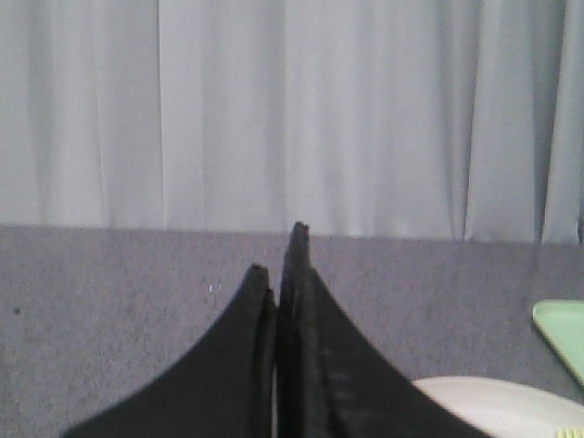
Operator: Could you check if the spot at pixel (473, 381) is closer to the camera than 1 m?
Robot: Yes
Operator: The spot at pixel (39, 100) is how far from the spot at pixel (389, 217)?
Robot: Approx. 0.523 m
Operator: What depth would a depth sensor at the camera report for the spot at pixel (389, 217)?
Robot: Approx. 0.784 m
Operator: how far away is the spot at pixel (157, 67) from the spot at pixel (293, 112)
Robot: Approx. 0.194 m
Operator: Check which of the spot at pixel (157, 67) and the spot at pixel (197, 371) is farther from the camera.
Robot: The spot at pixel (157, 67)
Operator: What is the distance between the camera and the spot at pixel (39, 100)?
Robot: Approx. 0.736 m
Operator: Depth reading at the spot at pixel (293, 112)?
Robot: Approx. 0.728 m
